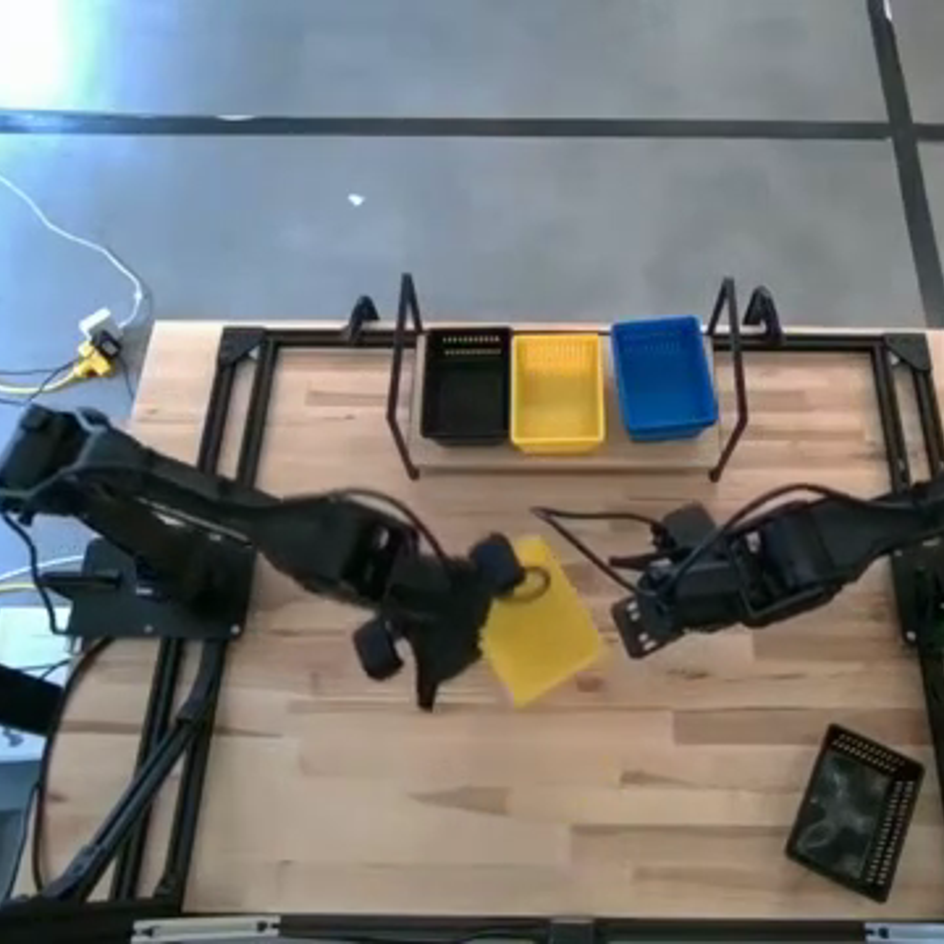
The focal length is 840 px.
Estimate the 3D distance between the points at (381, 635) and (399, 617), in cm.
7.7
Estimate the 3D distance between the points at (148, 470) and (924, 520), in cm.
60.0
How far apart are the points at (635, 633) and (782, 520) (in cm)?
18.5
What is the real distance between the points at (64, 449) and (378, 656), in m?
0.334
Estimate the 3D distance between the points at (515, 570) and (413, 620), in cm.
10.7
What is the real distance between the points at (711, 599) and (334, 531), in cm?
30.9
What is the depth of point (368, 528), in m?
0.693
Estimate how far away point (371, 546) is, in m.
0.696
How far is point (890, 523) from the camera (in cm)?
63.8
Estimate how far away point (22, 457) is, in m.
0.673
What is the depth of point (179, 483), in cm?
65.8
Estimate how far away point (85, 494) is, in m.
0.651
